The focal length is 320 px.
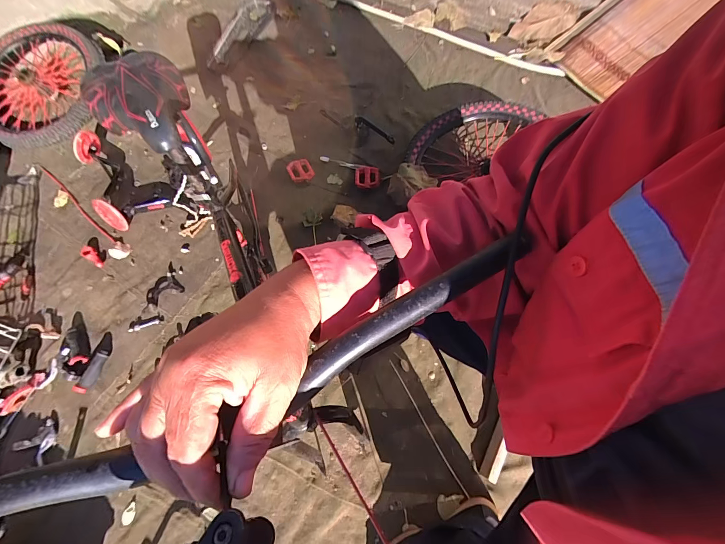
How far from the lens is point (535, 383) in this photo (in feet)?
0.847

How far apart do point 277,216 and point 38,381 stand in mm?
732

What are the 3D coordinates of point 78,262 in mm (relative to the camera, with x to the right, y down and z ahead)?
(-833, -28, 953)

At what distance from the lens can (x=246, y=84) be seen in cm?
124.7

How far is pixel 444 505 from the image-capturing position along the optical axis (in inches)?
26.65

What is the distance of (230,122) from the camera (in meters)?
1.102

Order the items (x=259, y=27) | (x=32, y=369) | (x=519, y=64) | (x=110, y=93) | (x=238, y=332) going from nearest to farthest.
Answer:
(x=238, y=332), (x=110, y=93), (x=32, y=369), (x=519, y=64), (x=259, y=27)

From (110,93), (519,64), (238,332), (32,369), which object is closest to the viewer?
(238,332)

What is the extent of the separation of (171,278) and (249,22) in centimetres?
116.1

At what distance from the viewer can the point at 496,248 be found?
0.809 ft

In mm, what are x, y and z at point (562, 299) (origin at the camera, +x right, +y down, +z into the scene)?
(140, 19, 227)

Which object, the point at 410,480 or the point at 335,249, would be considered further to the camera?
the point at 410,480

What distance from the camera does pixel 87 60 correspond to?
3.818ft

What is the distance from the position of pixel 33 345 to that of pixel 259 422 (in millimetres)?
1061

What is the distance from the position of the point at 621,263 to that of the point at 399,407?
65.8 cm

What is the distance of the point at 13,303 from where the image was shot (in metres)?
0.911

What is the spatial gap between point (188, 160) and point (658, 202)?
2.057 feet

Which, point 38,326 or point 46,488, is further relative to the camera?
point 38,326

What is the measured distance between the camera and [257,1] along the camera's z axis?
1359 millimetres

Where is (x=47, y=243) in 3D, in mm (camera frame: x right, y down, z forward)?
(-947, -85, 976)

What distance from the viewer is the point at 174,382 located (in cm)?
18.0

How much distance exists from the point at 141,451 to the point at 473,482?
71.4 centimetres

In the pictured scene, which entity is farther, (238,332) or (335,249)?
(335,249)
